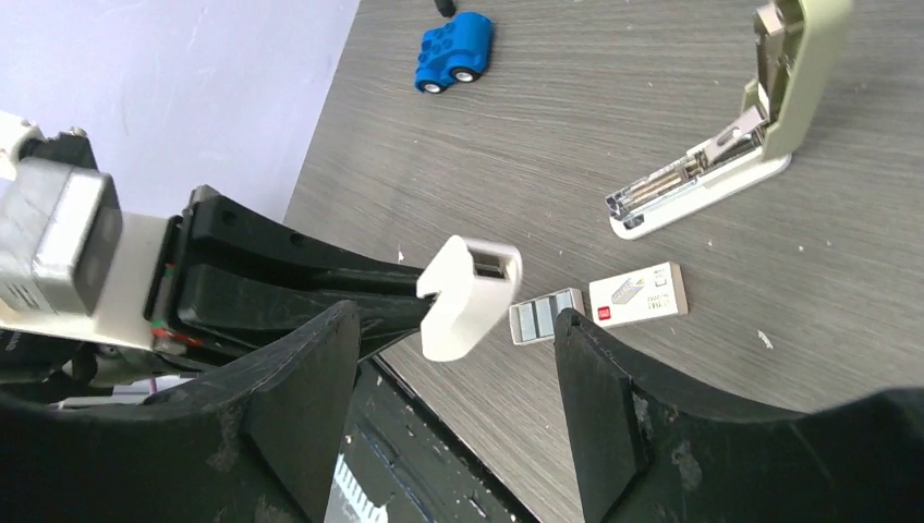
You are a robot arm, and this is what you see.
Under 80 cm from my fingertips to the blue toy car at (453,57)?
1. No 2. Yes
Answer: 2
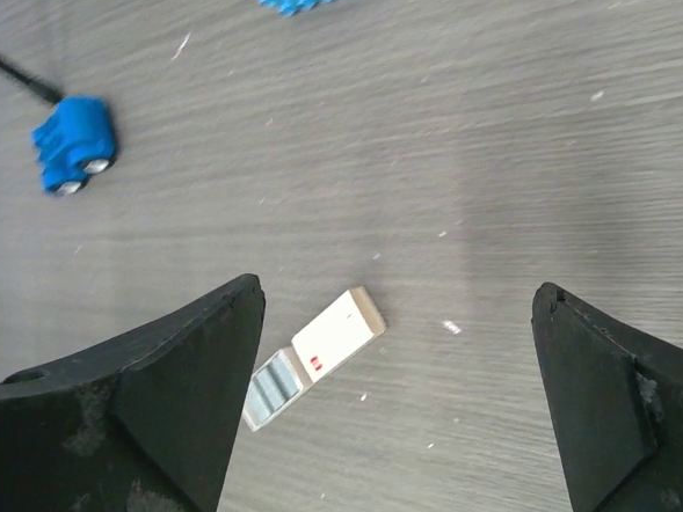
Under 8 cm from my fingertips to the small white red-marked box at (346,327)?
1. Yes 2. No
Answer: 2
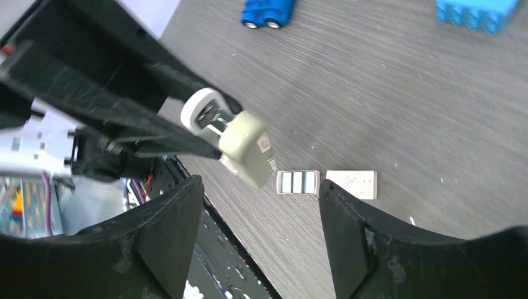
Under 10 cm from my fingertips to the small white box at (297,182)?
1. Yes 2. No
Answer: 2
